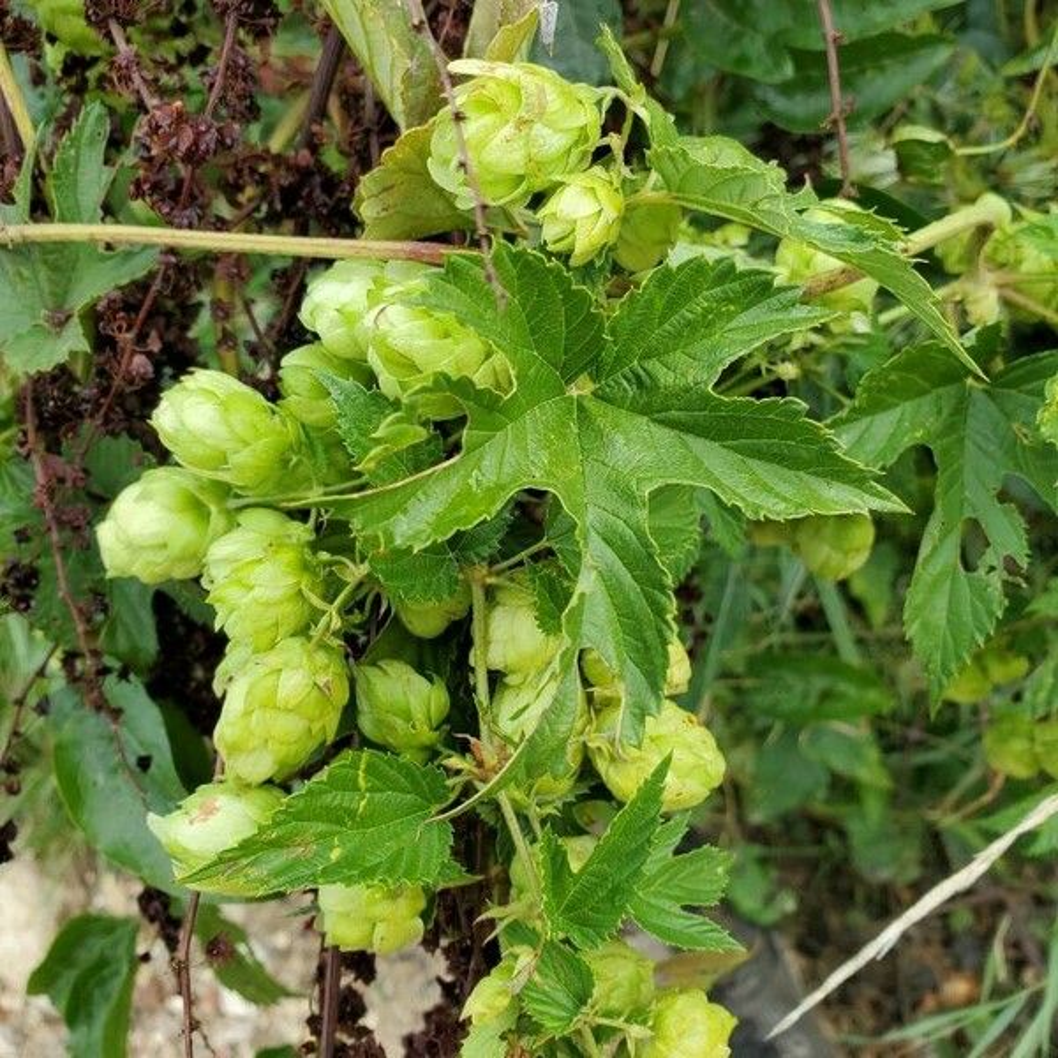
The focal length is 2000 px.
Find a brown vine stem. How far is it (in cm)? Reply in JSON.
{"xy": [59, 556], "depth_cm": 45.3}
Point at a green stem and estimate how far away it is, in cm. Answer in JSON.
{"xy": [921, 240], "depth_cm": 45.0}
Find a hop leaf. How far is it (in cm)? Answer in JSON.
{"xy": [621, 432], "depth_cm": 38.2}
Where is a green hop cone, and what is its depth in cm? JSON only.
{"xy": [514, 133], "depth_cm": 37.7}
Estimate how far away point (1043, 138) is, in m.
0.574
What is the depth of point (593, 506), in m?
0.375
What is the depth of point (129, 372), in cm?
44.0
